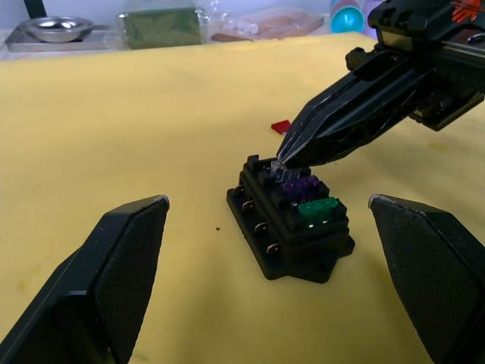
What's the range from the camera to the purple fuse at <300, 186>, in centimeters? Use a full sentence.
The purple fuse at <300, 186> has a depth from the camera of 15.3 cm.

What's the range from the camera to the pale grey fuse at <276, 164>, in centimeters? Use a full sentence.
The pale grey fuse at <276, 164> has a depth from the camera of 16.5 cm.

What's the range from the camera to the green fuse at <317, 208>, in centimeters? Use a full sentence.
The green fuse at <317, 208> has a depth from the camera of 14.1 cm.

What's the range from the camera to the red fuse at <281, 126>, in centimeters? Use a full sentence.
The red fuse at <281, 126> has a depth from the camera of 26.5 cm.

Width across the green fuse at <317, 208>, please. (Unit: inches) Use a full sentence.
Measured across, the green fuse at <317, 208> comes to 0.4 in.

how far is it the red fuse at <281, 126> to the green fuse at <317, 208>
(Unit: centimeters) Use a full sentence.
The direct distance between the red fuse at <281, 126> and the green fuse at <317, 208> works out to 13.8 cm.

